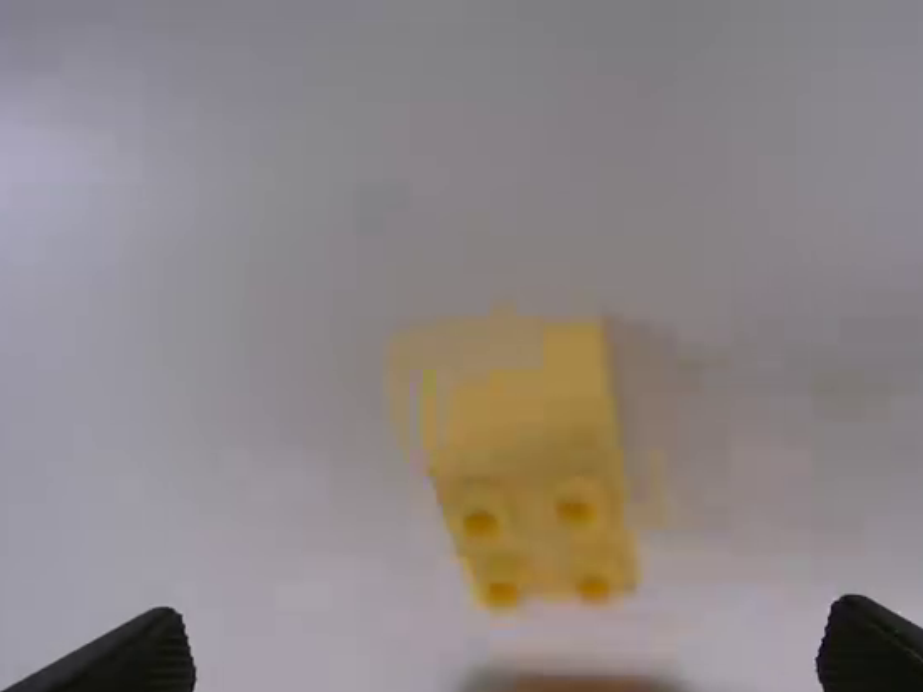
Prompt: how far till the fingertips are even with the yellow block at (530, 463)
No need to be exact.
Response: ~0.02m

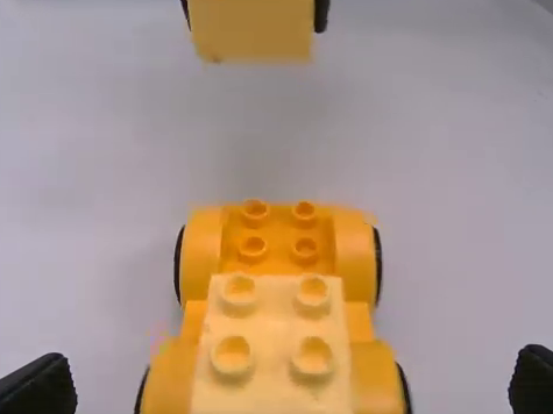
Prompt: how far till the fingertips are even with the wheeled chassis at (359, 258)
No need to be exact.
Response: ~0.04m

